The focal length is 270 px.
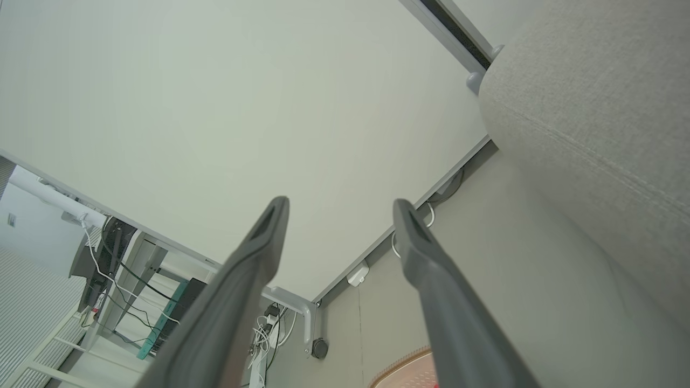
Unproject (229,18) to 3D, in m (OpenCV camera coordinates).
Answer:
(-0.253, -0.391, 0.577)

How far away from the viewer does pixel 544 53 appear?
0.29 meters

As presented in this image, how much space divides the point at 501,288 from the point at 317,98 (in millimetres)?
614

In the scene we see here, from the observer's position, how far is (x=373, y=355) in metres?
0.74

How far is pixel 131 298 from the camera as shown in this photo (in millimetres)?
1115

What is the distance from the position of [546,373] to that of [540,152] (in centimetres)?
38.7

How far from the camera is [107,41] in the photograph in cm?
58.4

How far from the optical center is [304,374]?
0.97m

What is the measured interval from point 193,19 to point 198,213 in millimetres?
541

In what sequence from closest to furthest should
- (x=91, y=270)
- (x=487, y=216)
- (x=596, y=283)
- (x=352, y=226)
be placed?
(x=596, y=283) < (x=487, y=216) < (x=352, y=226) < (x=91, y=270)

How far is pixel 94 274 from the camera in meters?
1.06

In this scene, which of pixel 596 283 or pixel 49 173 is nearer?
pixel 596 283

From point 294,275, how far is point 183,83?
0.71 m

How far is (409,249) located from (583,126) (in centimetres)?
25.1

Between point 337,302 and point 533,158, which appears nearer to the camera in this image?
point 533,158

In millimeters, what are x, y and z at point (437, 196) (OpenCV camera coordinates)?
(323, 15, 889)

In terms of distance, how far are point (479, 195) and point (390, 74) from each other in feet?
1.38

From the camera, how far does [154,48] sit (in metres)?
0.60

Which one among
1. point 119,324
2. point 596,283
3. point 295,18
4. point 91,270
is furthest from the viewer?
point 119,324

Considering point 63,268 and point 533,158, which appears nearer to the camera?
point 533,158

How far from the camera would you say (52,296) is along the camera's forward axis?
69.96 inches

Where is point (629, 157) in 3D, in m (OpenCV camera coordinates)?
(0.211, -0.025, 0.181)

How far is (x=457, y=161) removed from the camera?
777 mm
